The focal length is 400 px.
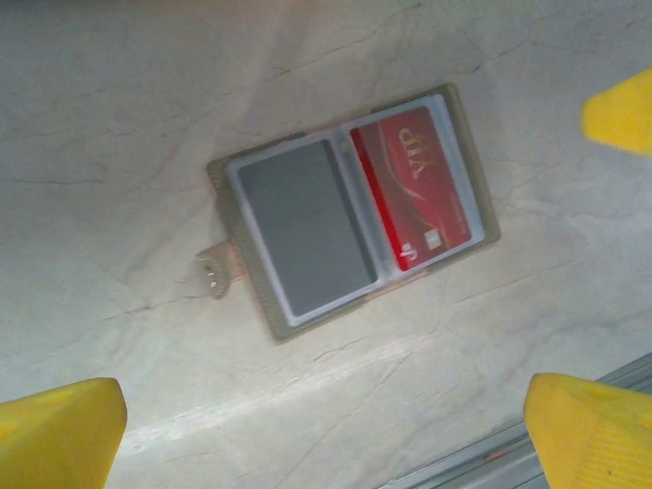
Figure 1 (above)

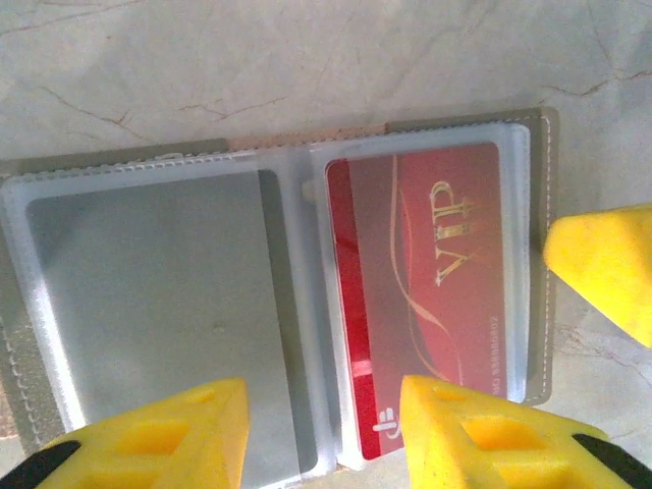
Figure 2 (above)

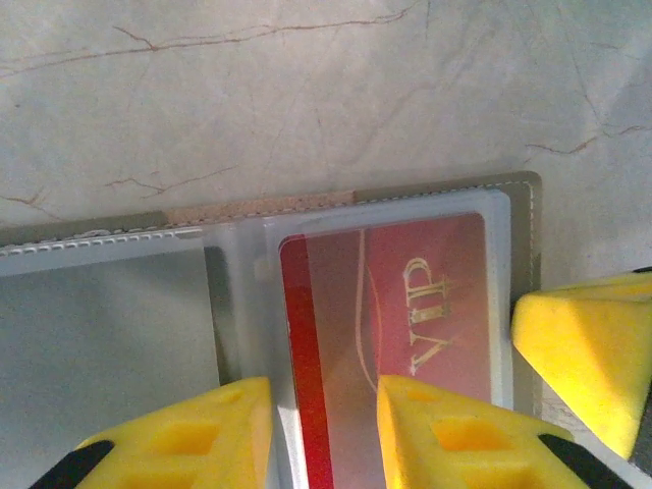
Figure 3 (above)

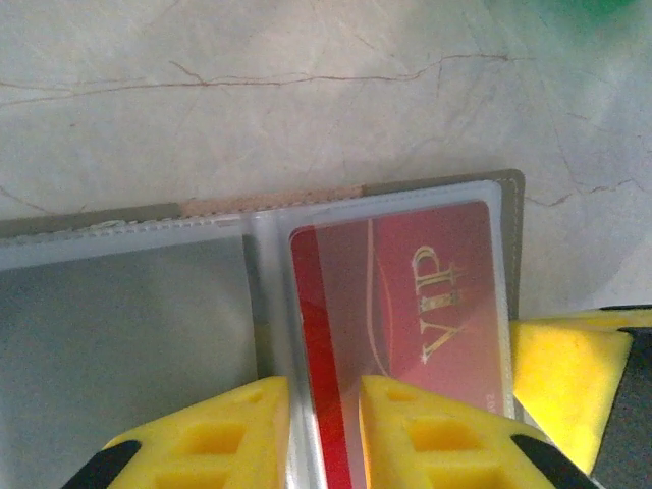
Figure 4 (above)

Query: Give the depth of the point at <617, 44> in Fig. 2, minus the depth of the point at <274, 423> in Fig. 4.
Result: 65 millimetres
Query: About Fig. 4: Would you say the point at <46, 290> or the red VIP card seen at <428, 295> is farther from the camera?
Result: The red VIP card seen at <428, 295>
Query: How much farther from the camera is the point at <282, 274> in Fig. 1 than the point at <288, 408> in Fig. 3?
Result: 126 millimetres
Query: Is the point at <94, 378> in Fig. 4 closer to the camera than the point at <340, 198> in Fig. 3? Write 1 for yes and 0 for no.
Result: 1
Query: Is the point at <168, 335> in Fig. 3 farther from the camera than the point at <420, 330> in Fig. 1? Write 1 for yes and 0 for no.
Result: 0
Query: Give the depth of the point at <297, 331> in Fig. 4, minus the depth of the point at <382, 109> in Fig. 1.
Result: -146 millimetres
